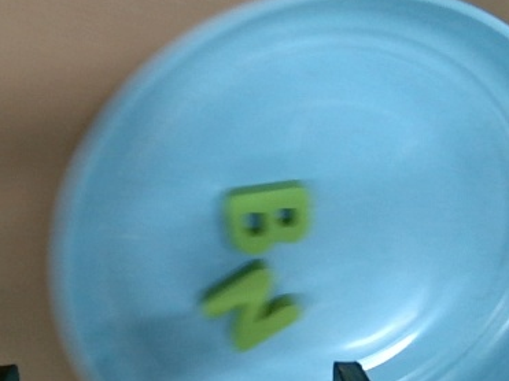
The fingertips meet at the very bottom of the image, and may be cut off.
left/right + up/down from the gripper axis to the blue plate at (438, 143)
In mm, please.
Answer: 94 mm to the right, 69 mm up
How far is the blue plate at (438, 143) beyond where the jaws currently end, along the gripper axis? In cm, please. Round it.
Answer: 4 cm
